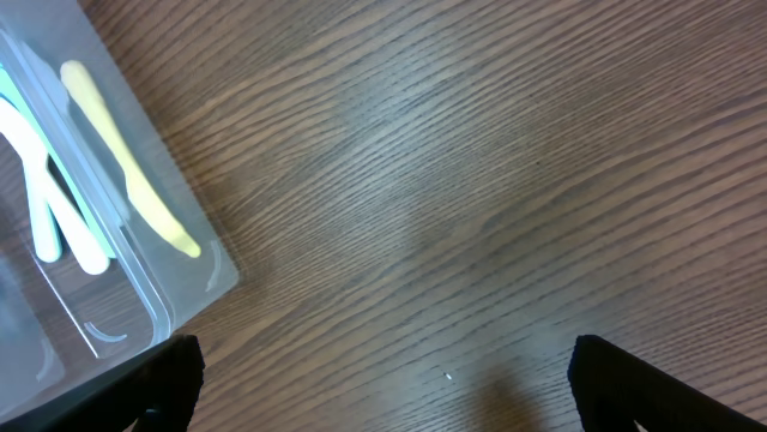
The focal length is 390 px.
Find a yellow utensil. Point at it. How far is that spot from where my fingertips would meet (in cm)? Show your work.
Where the fingertips would meet: pixel (379, 357), depth ≈ 9.5 cm
Yellow utensil: pixel (148, 203), depth ≈ 28.8 cm
Ahead = object depth - fingertip depth = 28.8 - 9.5 = 19.3 cm
Right of the fingertips ≈ -17.3 cm
Down from the fingertips ≈ -4.3 cm
Total distance = √(ahead² + right² + down²) = √(19.3² + (-17.3)² + (-4.3)²) = 26.3 cm
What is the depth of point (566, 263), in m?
0.253
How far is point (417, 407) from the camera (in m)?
0.285
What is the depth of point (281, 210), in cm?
28.5
